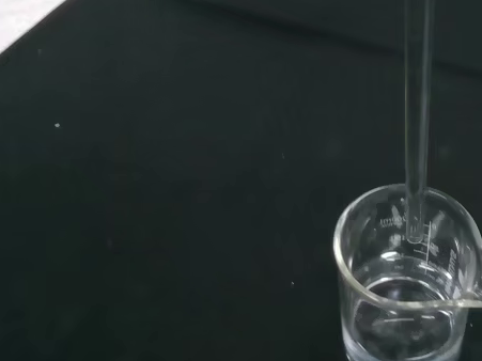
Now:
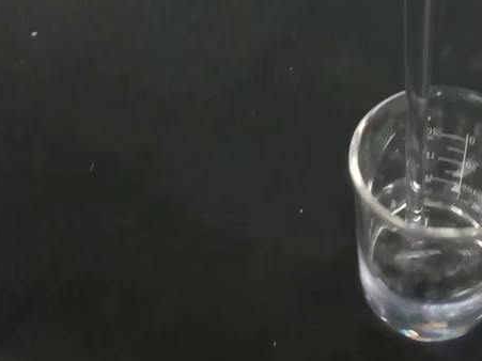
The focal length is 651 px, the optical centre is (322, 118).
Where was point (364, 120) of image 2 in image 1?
[348, 209]
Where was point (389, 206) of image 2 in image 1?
[365, 282]
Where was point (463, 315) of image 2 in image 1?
out of view
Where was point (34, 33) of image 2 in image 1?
[58, 123]
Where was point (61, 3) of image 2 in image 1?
[81, 96]
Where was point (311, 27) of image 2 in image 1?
[301, 118]
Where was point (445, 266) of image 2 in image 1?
[411, 332]
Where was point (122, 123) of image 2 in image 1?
[136, 205]
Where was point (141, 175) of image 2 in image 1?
[154, 252]
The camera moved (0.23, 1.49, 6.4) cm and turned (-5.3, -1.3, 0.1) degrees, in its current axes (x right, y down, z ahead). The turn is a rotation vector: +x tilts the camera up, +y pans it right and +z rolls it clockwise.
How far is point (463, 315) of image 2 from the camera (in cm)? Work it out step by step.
Same point in image 1: out of view, so can't triangulate
Depth ≈ 27.7 cm
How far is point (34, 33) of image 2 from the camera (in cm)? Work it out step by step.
Same point in image 1: (58, 123)
Lens distortion: small
Corrected for the turn = (58, 123) rotated by (5.3, 1.3, -0.1) degrees = (74, 63)
Shift in x = 74 - 34 = 40 px
Pixels from centre = 74 - 322 = -248 px
Depth = (focal length × move right - pixels from centre × move ahead) / shift = (651 × 0.23 - (-248) × 6.4) / 40 = (149.73 - (-1587.2)) / 40 = 1736.93 / 40 = 43.4 cm
